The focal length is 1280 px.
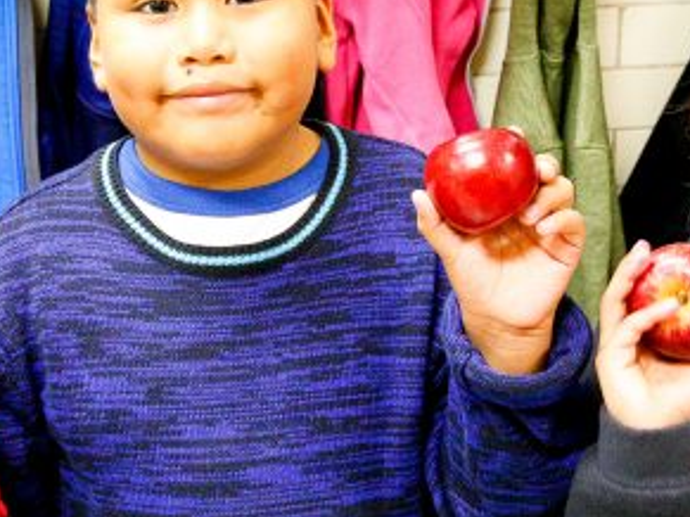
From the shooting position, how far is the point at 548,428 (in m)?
1.02

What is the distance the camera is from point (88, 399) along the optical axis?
3.68ft

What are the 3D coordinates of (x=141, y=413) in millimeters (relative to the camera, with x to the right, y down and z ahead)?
(-179, 136, 1113)

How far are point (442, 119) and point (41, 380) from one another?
1103 millimetres

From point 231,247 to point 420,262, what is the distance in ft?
0.56

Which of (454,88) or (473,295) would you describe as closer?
(473,295)

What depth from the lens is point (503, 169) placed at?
964mm

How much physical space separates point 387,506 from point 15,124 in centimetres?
113

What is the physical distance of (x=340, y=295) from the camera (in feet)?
3.70

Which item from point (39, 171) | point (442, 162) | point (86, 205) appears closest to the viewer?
point (442, 162)

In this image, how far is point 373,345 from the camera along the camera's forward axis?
113 centimetres

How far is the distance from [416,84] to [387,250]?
39.7 inches

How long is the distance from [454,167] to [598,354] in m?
0.19

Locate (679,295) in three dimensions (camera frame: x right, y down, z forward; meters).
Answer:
(0.25, 0.03, 0.97)

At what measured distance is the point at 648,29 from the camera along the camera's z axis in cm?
254

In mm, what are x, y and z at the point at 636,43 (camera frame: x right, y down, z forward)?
(571, -421, 2541)

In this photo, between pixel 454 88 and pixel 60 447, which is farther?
pixel 454 88

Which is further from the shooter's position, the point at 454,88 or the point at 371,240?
the point at 454,88

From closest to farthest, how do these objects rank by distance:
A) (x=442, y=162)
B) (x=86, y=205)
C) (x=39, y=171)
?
(x=442, y=162), (x=86, y=205), (x=39, y=171)

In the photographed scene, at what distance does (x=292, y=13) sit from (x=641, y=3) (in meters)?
1.57

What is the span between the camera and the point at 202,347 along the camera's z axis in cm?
111

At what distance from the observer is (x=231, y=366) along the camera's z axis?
1108 millimetres

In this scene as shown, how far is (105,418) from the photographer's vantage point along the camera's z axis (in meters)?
1.12
